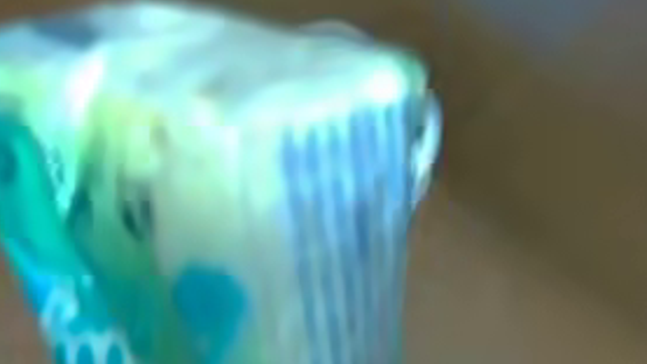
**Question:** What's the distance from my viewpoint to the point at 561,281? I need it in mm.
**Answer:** Roughly 454mm from the viewpoint.

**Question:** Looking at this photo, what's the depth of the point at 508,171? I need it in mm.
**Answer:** Its depth is about 463mm.

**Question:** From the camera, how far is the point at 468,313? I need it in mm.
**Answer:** Maybe 431mm.

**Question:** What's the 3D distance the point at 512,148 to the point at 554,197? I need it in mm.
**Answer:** Straight line: 41mm.

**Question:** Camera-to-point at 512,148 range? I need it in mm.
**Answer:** I'd estimate 448mm.

